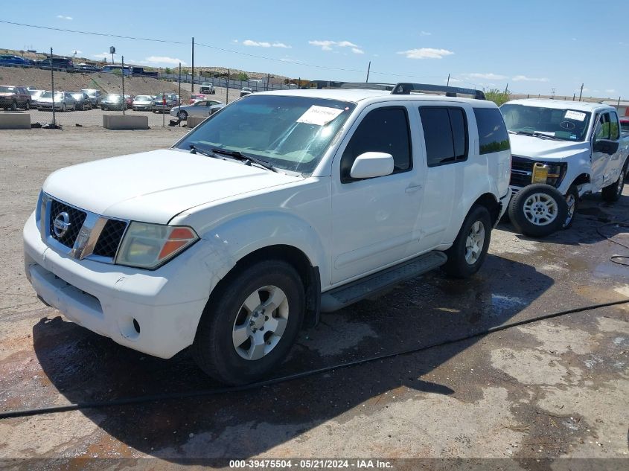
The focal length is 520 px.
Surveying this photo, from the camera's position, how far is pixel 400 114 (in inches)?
179

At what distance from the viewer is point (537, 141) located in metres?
8.92

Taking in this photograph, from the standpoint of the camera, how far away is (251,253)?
335cm

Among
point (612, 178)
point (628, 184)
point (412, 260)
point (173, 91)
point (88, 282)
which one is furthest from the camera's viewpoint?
point (173, 91)

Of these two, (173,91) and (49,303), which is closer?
(49,303)

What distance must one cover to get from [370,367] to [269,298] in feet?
3.32

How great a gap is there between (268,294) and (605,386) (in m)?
2.62

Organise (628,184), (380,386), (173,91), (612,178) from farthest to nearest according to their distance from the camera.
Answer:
1. (173,91)
2. (628,184)
3. (612,178)
4. (380,386)

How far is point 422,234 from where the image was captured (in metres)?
4.87

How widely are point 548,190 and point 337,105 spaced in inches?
201

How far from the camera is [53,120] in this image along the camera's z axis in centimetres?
2025

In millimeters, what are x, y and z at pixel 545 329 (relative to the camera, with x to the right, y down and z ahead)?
(2153, 875, 4879)

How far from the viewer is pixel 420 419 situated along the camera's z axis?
11.0ft

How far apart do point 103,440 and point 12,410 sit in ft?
2.21

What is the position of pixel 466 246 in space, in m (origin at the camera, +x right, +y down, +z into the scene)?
(1.69, 0.12, 5.81)

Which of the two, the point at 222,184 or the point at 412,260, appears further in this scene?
the point at 412,260

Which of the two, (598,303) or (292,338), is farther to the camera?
(598,303)

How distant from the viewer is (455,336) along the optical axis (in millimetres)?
4562

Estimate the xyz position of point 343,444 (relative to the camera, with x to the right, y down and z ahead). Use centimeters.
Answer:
(17, 121, 304)

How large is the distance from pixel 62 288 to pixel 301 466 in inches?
72.6

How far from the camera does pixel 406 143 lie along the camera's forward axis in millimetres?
4582

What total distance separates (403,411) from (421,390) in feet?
1.00

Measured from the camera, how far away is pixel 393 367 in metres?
3.96
